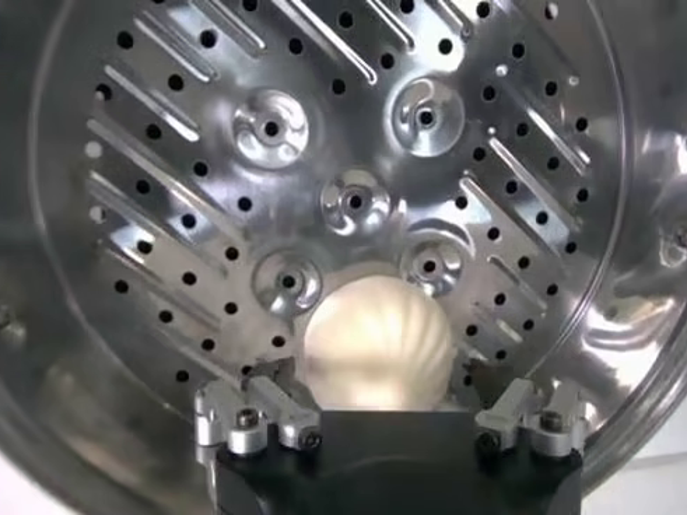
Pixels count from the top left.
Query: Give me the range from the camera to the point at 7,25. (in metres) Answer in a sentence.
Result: The point at 7,25 sits about 0.164 metres away.
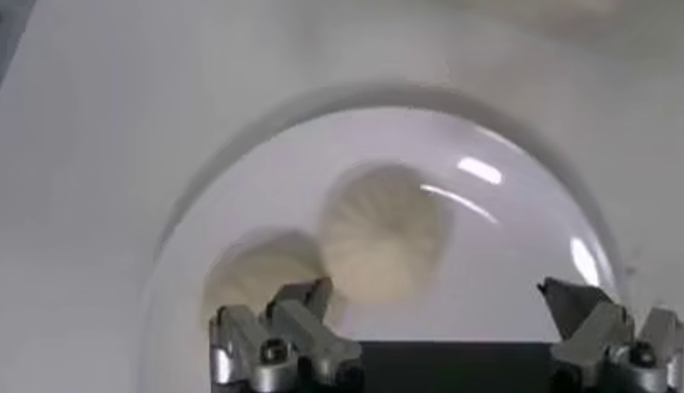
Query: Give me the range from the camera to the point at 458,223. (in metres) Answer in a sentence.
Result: The point at 458,223 sits about 0.375 metres away.
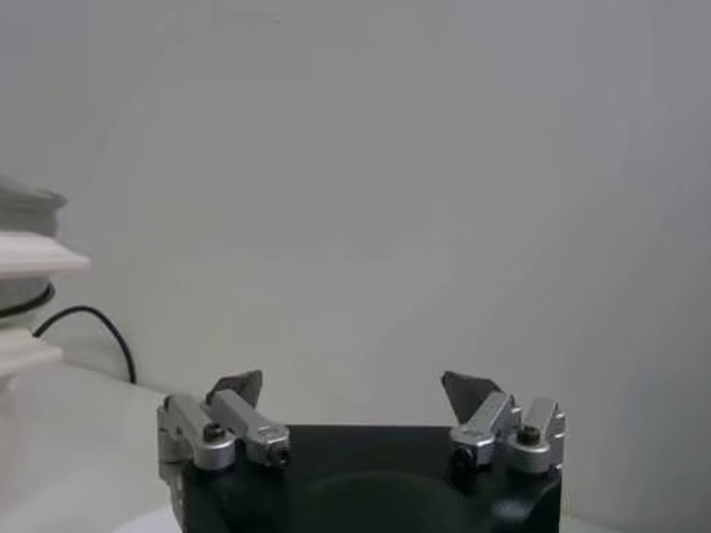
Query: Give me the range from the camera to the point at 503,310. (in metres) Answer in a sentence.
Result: The point at 503,310 sits about 0.511 metres away.
